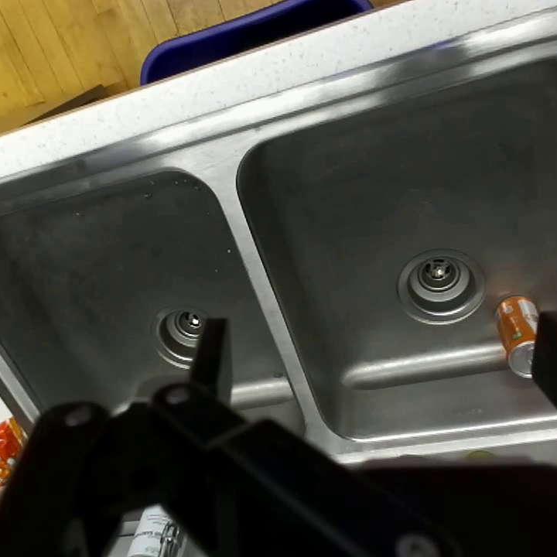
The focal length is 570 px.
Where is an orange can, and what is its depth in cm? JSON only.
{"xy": [516, 314], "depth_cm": 70.3}
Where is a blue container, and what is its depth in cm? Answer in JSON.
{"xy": [175, 55], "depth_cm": 99.0}
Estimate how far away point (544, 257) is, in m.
0.686
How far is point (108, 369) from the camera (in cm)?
88.9
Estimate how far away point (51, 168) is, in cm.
60.8
